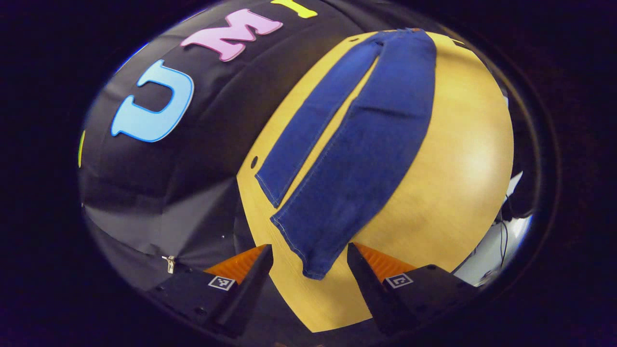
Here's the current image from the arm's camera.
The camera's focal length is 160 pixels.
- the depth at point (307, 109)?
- About 42.3 centimetres
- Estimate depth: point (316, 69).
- About 52.3 centimetres
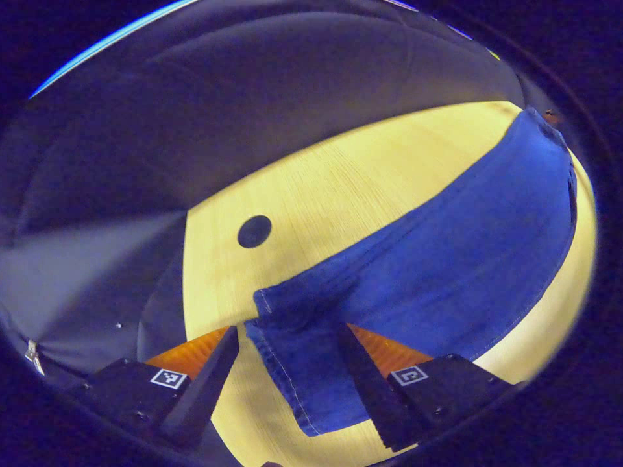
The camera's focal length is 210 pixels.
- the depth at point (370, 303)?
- About 18.9 centimetres
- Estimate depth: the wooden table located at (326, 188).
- About 29.5 centimetres
